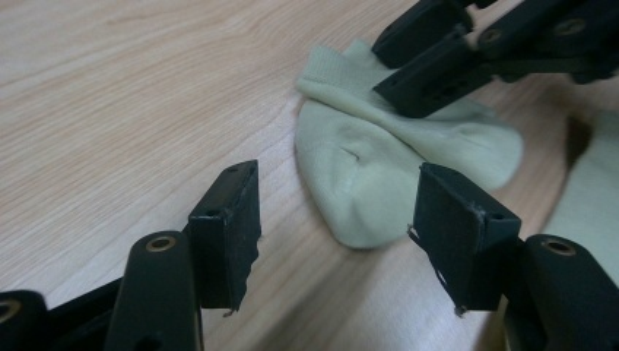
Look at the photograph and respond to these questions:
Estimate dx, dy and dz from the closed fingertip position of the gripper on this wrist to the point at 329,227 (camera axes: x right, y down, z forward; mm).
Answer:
(-2, 12, 9)

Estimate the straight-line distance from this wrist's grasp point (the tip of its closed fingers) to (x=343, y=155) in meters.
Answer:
0.021

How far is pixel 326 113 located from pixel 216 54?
6.7 cm

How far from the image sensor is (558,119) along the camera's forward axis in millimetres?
164

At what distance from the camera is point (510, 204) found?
0.450 feet

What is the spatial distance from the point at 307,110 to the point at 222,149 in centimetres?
4.0

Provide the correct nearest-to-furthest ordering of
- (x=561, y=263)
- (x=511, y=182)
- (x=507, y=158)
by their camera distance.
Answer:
(x=561, y=263)
(x=507, y=158)
(x=511, y=182)

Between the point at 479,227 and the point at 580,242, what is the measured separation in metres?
0.098

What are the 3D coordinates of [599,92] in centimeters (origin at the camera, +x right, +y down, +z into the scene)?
(16.3, -4.7, 17.7)

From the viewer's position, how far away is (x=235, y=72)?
6.09 inches

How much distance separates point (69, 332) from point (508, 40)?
13.5 centimetres

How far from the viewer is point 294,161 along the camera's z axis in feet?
0.443

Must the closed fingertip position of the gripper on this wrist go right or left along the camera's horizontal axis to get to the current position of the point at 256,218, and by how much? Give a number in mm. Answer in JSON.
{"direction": "left", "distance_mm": 25}

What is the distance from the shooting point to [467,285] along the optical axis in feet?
0.241

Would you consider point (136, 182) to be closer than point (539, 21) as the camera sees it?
No

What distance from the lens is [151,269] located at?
0.060 metres

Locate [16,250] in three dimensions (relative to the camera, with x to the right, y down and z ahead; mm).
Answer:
(-100, 25, 107)

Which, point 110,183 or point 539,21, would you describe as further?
point 110,183

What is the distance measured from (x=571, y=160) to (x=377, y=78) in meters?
0.103

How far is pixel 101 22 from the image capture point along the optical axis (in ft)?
0.526

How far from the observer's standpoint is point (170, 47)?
0.158m

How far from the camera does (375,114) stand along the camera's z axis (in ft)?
0.432

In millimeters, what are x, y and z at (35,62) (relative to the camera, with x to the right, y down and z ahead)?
(-126, -52, 144)

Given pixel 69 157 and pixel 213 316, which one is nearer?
pixel 213 316

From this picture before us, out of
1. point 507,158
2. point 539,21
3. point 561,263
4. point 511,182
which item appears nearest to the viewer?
point 561,263

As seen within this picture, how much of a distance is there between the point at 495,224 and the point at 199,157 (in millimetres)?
108

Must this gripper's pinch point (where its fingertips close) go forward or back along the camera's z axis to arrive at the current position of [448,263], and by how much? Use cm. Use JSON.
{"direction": "back", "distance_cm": 3.2}
